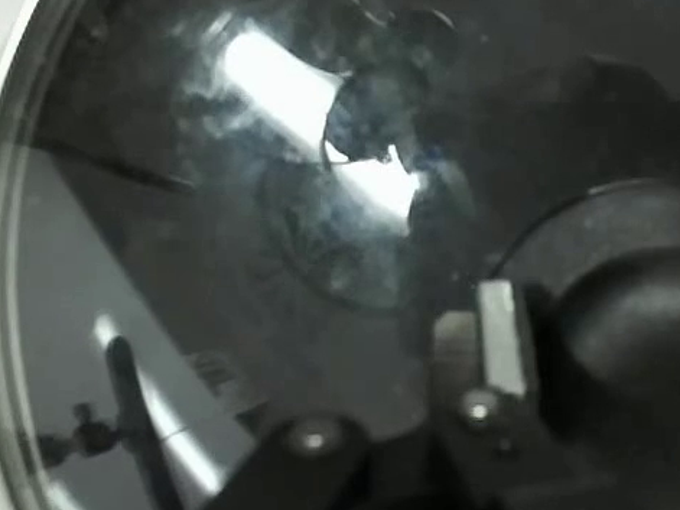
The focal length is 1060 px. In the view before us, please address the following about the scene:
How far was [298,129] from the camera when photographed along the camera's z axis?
0.210 meters

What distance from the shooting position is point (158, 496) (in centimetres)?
22.5

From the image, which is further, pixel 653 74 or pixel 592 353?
pixel 653 74

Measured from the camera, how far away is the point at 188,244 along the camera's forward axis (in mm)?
217

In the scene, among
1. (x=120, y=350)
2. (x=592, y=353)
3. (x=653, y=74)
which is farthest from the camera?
(x=120, y=350)

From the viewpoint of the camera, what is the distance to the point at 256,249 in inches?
8.47

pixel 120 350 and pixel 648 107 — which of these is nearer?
pixel 648 107

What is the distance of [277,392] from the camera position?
219 millimetres

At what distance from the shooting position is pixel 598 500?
10.0 centimetres

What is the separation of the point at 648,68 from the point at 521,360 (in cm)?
8.8

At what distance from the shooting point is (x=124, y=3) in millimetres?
211

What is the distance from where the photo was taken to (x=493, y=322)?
14.9 cm

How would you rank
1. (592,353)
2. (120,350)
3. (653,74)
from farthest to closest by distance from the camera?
1. (120,350)
2. (653,74)
3. (592,353)

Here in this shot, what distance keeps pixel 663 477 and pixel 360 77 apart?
0.097 m

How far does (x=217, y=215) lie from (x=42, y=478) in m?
0.065

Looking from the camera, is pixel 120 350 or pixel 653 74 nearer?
pixel 653 74

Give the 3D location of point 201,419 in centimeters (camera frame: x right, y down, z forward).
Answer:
(-2.8, 3.4, 22.2)

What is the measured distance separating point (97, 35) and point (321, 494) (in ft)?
0.426

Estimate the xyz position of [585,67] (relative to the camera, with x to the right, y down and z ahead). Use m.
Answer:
(0.048, -0.037, 0.202)

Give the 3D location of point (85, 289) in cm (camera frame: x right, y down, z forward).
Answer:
(-5.0, 0.7, 22.1)

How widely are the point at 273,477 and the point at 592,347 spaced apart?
60 millimetres

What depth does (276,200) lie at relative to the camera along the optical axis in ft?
0.699

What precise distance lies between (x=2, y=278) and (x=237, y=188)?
50 millimetres
